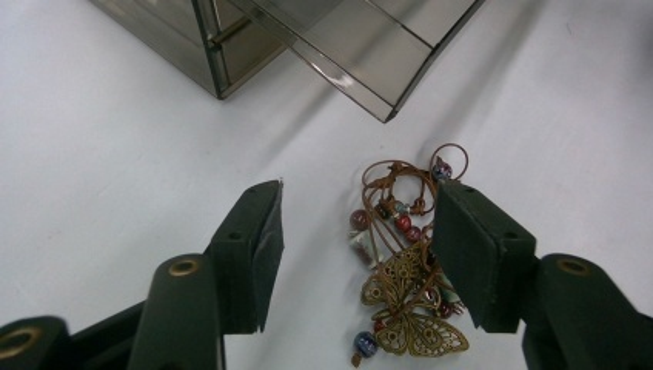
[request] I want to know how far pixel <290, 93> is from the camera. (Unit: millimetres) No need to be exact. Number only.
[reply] 187
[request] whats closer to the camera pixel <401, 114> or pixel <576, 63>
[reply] pixel <401, 114>
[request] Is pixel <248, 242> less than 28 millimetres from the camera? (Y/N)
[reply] N
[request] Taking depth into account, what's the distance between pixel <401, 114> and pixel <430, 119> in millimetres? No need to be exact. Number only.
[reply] 18
